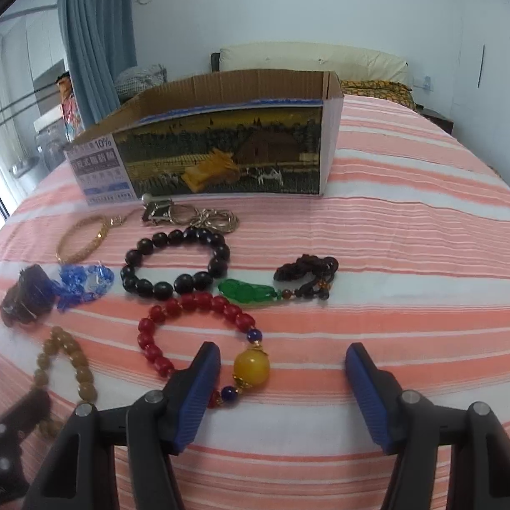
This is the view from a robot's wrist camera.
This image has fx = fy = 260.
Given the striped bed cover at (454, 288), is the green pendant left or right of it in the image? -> left
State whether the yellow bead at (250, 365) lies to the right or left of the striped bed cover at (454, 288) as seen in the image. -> left
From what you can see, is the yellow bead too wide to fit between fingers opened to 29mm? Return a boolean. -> False
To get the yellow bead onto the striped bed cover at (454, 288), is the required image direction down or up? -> up
